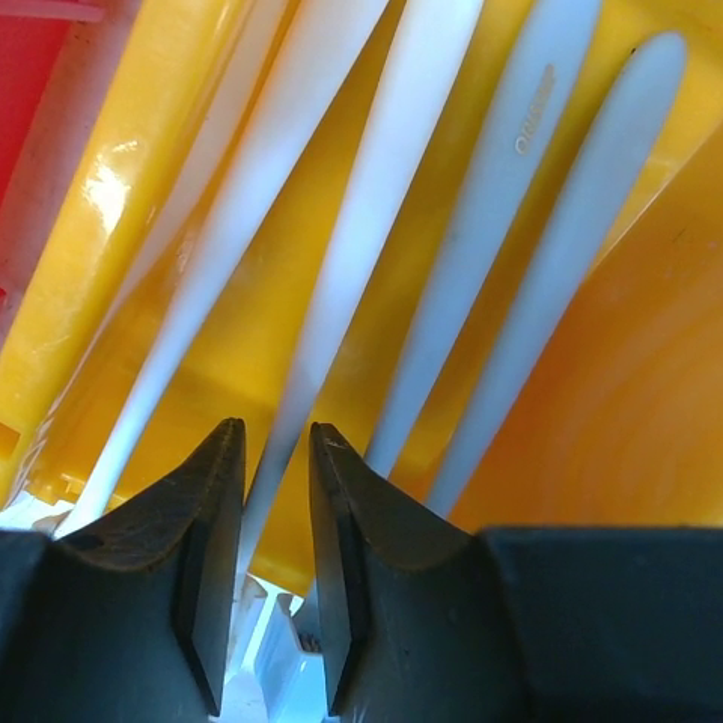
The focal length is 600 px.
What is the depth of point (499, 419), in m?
0.138
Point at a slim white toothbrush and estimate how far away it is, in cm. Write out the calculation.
Position in the image: (631, 116)
Edges: (531, 261), (578, 284)
Span in pixels = √((578 - 531)² + (284 - 261)²) = 52 px
Actual span ≈ 1.2 cm
Depth = focal length × actual span / span in pixels = 600 × 1.2 / 52 = 13.8 cm
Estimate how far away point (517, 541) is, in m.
0.033
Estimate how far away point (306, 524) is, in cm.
16.4
